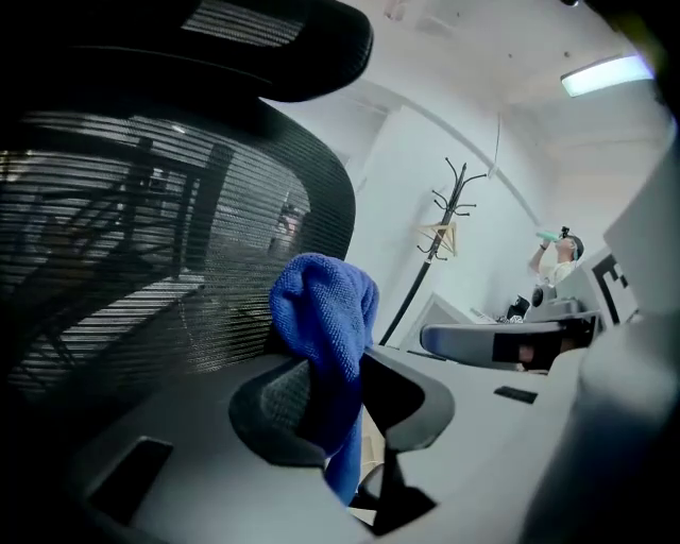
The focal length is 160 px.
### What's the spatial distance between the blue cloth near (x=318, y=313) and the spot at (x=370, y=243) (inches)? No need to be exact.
46

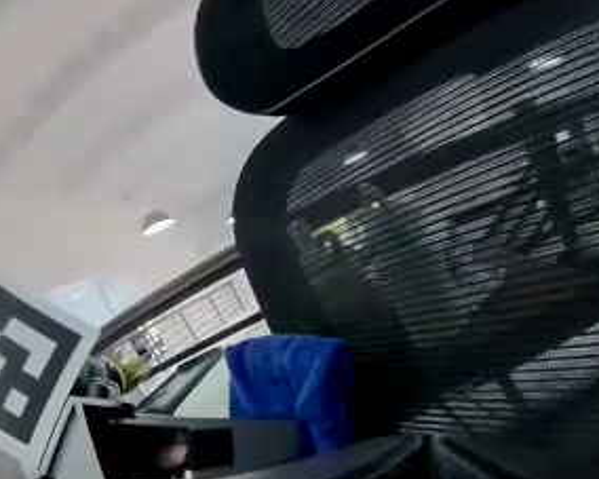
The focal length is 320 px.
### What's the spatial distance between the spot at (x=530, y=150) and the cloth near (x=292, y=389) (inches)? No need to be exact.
7

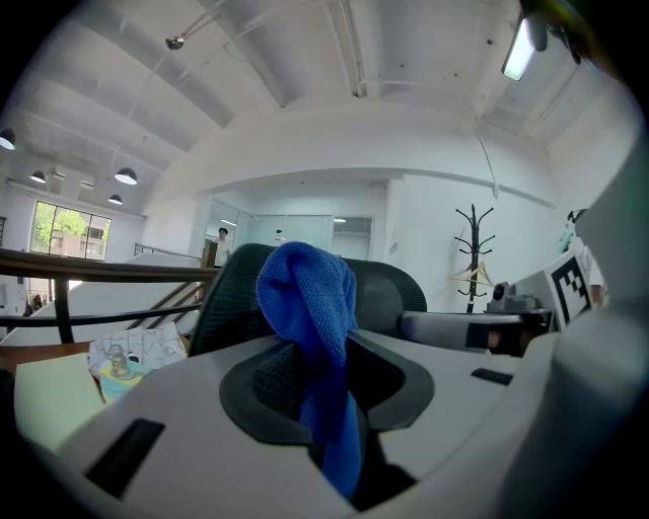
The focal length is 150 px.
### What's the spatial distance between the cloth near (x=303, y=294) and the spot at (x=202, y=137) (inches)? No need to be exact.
177

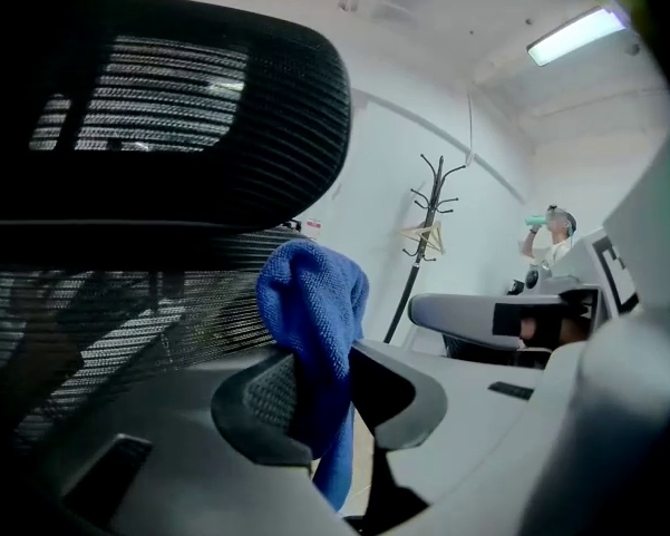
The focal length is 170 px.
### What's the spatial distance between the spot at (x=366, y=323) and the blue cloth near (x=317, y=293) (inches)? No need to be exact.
55

